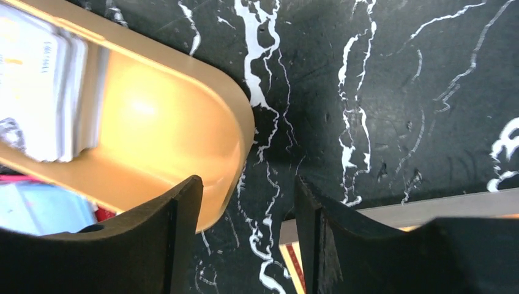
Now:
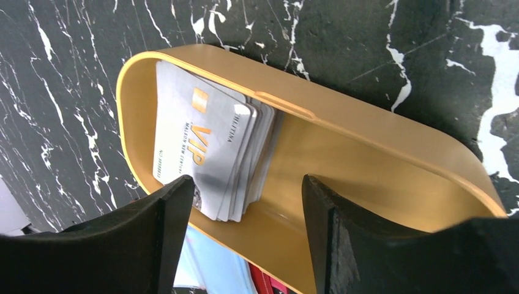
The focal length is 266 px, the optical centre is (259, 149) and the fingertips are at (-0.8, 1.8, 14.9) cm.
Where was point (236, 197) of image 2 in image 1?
[62, 135]
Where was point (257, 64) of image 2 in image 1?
[76, 7]
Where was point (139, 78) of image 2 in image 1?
out of view
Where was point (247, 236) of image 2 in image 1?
[81, 174]
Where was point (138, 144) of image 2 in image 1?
out of view
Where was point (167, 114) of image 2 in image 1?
out of view
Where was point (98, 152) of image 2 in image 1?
out of view
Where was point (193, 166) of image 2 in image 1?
[9, 101]
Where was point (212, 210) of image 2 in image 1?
[36, 149]
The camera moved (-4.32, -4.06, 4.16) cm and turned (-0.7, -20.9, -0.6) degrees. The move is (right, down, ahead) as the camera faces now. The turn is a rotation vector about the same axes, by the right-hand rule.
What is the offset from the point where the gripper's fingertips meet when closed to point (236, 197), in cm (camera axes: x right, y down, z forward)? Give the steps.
Match in image 1: (62, 135)
Lens distortion: small
Corrected for the turn = (62, 135) rotated by (0.7, 20.9, 0.6) degrees = (185, 133)
Shift in y = 133 - 197 = -64 px
Pixels from centre = 133 - 149 = -16 px
Depth = (focal length * move down - pixels from centre * move ahead) / shift = (266 * (-4.06) - (-16) * 4.16) / (-64) = (-1079.96 - (-66.56)) / (-64) = -1013.4 / (-64) = 15.8 cm
Right of the camera = (x - centre x) * depth / focal length = (236 - 259) * 15.8 / 266 = -1.4 cm
Down from the camera = (y - centre y) * depth / focal length = (197 - 149) * 15.8 / 266 = 2.9 cm
From the fingertips = (right, down, depth) - fingertips = (-1.4, 2.9, 15.8) - (-0.8, 1.8, 14.9) = (-0.6, 1.1, 0.9) cm
Would closing now pinch that exact spot? maybe
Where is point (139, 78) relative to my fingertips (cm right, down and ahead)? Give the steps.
Match in image 1: out of view, so can't triangulate
Depth by eye ≈ 14.0 cm
Right of the camera = (x - centre x) * depth / focal length = (139 - 259) * 14.0 / 266 = -6.3 cm
Down from the camera = (y - centre y) * depth / focal length = (78 - 149) * 14.0 / 266 = -3.7 cm
From the fingertips = (right, down, depth) - fingertips = (-6.3, -3.7, 14.0) - (-0.8, 1.8, 14.9) = (-5.5, -5.5, -0.9) cm
Would closing now pinch that exact spot? no
